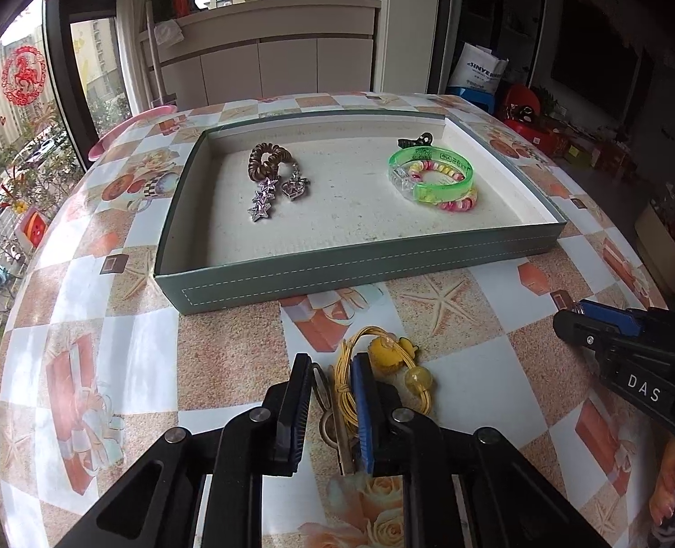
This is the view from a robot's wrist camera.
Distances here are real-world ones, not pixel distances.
[INFO] Euclidean the spot at (x=408, y=82)–the spot at (x=544, y=203): 1377 millimetres
[INFO] camera range gap the spot at (x=544, y=203) over the spot at (x=456, y=335): 42 millimetres
[INFO] the spot at (x=288, y=165) range from camera: 247 millimetres
